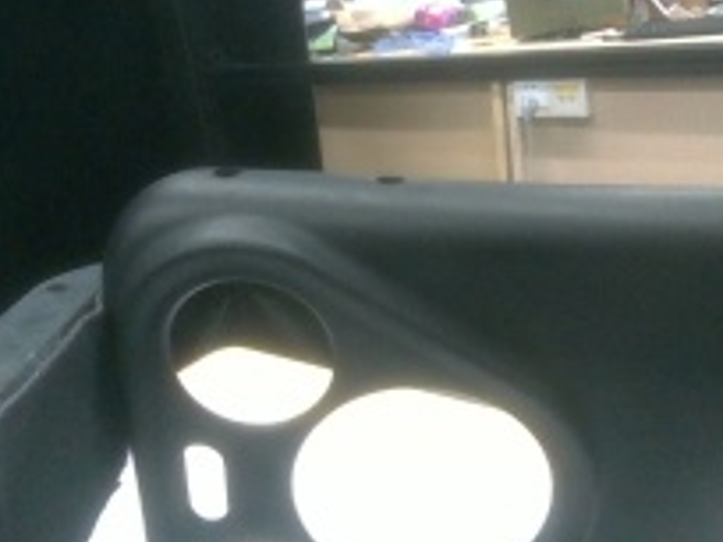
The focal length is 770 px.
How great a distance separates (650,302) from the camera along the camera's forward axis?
0.251 ft

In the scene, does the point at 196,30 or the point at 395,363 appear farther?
the point at 196,30

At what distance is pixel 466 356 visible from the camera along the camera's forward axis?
7.8 centimetres

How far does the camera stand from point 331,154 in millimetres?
2101

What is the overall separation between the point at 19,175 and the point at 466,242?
1.444 metres

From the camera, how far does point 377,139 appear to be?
6.523 feet

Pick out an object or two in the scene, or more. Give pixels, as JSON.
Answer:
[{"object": "black phone case", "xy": [476, 426]}]

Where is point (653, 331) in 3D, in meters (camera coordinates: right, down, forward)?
(0.029, 0.006, 0.077)

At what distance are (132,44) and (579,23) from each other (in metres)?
0.949

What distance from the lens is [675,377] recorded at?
0.256 ft

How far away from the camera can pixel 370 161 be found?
6.675ft

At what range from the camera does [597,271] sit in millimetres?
76

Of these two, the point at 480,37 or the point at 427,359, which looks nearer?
the point at 427,359

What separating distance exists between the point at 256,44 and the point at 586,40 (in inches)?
26.68

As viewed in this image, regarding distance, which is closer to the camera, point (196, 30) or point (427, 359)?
point (427, 359)

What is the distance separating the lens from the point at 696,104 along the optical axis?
1512mm

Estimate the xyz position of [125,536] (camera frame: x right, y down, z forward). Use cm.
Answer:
(-14.2, 16.0, 47.0)

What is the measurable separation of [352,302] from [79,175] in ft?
4.917
